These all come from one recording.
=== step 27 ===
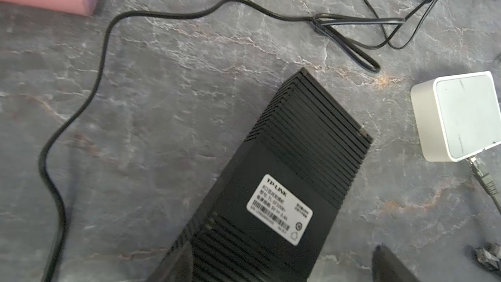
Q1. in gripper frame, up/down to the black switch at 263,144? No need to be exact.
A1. 2 centimetres up

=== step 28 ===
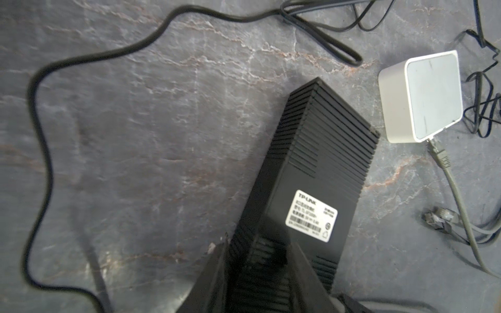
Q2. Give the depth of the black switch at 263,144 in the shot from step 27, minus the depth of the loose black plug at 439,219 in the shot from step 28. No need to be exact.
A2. -7 centimetres

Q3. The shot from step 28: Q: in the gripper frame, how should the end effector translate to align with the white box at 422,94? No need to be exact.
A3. 16 centimetres right and 6 centimetres up

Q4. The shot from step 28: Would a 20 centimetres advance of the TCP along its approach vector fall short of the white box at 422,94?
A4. No

